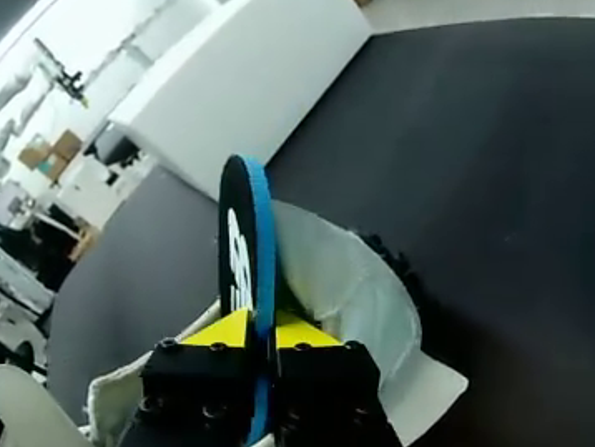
(1) Distance of the spot at pixel <147, 326> from the lens?
Solution: Estimated at 33.6 cm.
(2) Need the closer of the spot at pixel <255, 82> and the shoe seen at <369, 284> to the camera.
Solution: That's the shoe seen at <369, 284>.
(3) Depth estimate for the spot at pixel <526, 162>, please.
Solution: 18.5 cm.
(4) From this vantage point, how far off is the spot at pixel <359, 314>?
Solution: 11.3 cm from the camera.
(5) Give me the depth of the spot at pixel <5, 306>.
Solution: Looks like 182.3 cm.
(6) Compute the depth of the spot at pixel <444, 233> in camera coordinates.
Solution: Somewhere near 19.9 cm.
(7) Range to the spot at pixel <22, 203>?
Solution: About 340.3 cm.
